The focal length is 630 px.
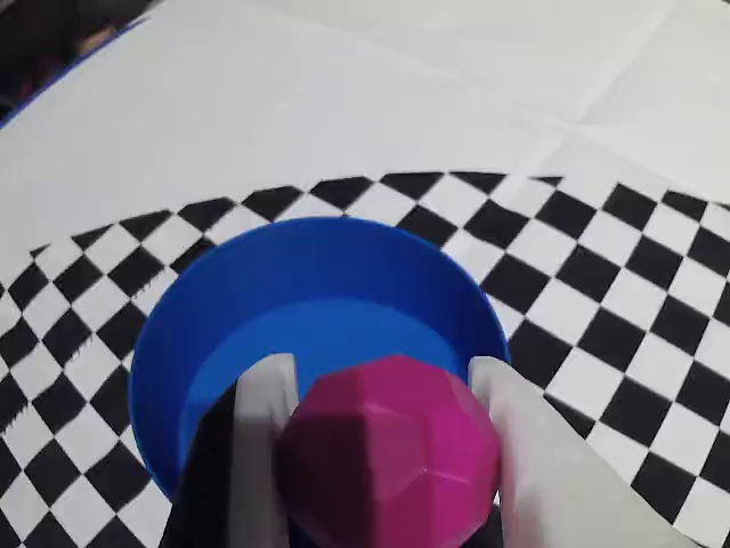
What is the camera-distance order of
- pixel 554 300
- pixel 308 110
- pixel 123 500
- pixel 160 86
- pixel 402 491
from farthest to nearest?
pixel 160 86, pixel 308 110, pixel 554 300, pixel 123 500, pixel 402 491

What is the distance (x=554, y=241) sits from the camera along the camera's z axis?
230 millimetres

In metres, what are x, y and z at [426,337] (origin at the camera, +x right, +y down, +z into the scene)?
(0.005, 0.022, 0.205)

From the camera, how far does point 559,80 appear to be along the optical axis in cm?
29.4

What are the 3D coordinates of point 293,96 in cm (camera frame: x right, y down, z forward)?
(-5.7, -8.5, 29.2)

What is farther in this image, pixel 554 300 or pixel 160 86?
pixel 160 86

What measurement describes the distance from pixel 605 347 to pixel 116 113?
27.0 centimetres

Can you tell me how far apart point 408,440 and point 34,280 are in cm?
22.1

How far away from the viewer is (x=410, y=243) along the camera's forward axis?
0.598ft

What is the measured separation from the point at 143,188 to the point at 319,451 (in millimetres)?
213

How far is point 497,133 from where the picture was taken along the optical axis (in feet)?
0.88

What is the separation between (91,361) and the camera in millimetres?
202

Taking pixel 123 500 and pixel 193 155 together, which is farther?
pixel 193 155

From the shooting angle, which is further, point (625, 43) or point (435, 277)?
point (625, 43)

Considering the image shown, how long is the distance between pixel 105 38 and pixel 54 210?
3.057 feet

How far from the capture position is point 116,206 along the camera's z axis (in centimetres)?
25.2

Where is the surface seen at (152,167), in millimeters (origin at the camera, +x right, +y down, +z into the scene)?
(-120, -48, 267)

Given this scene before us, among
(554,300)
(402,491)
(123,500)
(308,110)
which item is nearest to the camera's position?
(402,491)

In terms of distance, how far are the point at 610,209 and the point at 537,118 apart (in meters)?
0.06

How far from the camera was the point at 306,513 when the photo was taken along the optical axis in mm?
86

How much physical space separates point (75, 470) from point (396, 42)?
0.862ft

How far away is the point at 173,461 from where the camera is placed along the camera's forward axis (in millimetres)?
164

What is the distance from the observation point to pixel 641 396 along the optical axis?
18.9 centimetres
